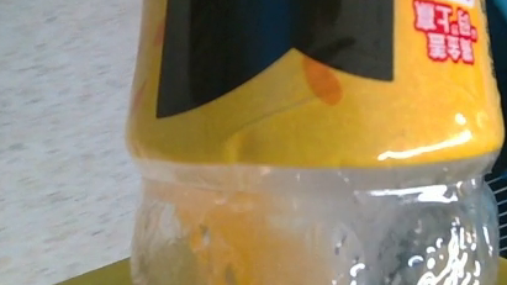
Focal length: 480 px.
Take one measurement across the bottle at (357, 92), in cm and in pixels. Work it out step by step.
Actual size ≈ 4.8 cm
Endpoints: (133, 92), (497, 92)
Apparent size = 497 - 133 = 364 px
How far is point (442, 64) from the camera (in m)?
0.057
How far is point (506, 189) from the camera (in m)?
0.668
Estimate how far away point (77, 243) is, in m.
0.274
